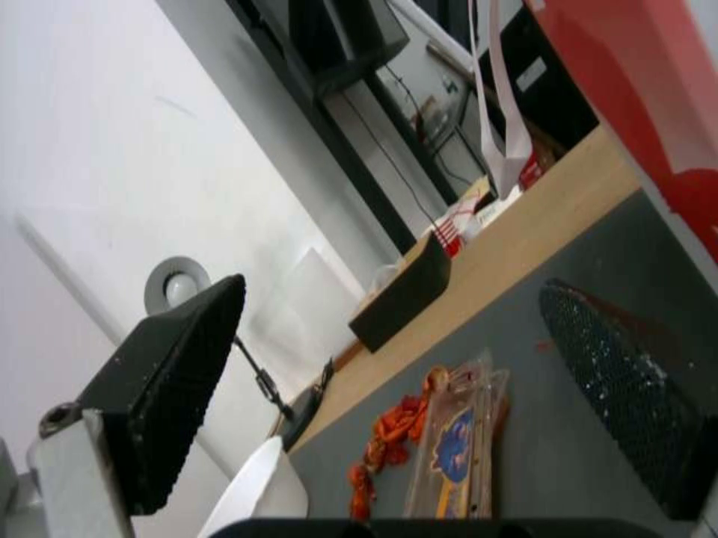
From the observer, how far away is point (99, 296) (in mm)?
1303

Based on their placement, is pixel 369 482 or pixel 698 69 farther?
pixel 369 482

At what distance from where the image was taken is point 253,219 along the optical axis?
93.9 cm

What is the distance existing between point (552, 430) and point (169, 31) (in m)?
0.948

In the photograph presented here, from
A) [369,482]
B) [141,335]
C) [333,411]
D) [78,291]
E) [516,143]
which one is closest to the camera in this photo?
[141,335]

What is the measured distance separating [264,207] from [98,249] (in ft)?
2.304

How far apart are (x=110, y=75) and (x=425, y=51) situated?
2.081 m

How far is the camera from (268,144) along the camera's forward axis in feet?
2.884

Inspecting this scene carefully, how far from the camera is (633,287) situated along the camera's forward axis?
365 millimetres

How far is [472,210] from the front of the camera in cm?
128.6

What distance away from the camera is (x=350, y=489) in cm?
53.3

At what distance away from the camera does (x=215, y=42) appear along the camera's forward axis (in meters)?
0.892

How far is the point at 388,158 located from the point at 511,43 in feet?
5.818

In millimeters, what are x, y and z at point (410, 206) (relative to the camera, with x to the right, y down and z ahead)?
(166, -154, 1194)

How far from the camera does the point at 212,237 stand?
100.4 centimetres

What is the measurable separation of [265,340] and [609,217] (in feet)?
2.971

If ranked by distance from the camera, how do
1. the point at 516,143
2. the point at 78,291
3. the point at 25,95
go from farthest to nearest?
1. the point at 78,291
2. the point at 25,95
3. the point at 516,143

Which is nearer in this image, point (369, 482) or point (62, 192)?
point (369, 482)

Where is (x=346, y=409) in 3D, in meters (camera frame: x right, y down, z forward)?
(-0.029, 0.219, 0.748)

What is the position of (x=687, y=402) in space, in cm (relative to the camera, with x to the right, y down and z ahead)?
(6.1, 1.9, 6.7)

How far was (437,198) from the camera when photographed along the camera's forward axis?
1.378 m

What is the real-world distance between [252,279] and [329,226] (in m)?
0.262

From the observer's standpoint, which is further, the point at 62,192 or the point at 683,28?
the point at 62,192
